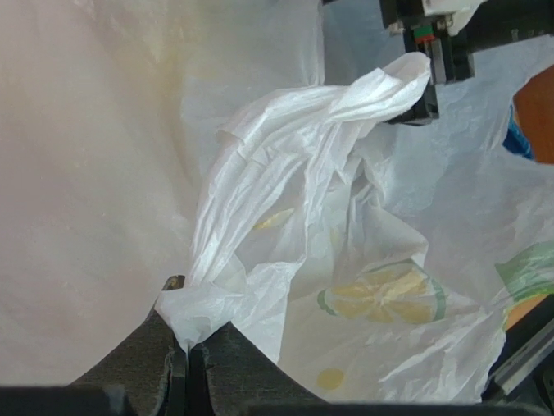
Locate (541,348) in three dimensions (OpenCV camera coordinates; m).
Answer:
(0.259, 0.140, 0.569)

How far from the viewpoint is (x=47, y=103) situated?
0.841 feet

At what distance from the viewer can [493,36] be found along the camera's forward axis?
0.256 metres

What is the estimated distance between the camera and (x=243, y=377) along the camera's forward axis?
0.268ft

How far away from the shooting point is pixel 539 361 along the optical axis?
22.05 inches

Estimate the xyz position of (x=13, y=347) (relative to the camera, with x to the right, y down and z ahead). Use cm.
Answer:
(-12.9, 6.8, 24.2)

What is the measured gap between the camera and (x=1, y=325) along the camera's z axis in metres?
0.241

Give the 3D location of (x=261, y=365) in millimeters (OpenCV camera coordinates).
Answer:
(-3, 26, 88)

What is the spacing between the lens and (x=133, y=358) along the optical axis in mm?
87

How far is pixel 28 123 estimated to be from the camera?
0.251 metres

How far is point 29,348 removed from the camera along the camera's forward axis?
243 millimetres

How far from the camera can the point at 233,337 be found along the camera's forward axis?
10.1 centimetres

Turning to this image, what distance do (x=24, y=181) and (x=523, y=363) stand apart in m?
0.495
